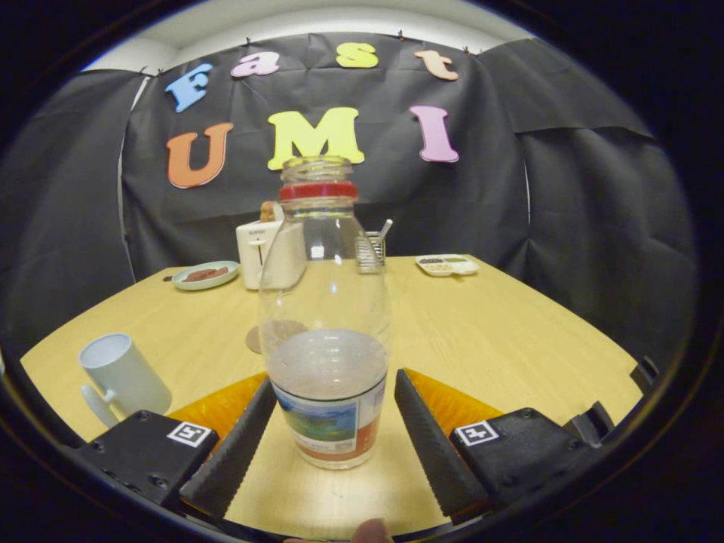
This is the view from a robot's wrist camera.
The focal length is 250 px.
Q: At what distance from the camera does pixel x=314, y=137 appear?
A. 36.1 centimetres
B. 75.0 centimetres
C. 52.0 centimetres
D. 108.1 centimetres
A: B. 75.0 centimetres
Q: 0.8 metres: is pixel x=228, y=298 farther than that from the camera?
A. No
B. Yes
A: A. No
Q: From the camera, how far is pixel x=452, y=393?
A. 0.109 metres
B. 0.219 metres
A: A. 0.109 metres
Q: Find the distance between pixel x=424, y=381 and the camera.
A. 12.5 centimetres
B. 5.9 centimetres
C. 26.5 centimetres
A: A. 12.5 centimetres
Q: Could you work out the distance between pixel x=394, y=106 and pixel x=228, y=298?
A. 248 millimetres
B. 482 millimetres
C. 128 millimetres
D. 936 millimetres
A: D. 936 millimetres
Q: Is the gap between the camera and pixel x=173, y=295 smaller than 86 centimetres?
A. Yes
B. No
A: A. Yes
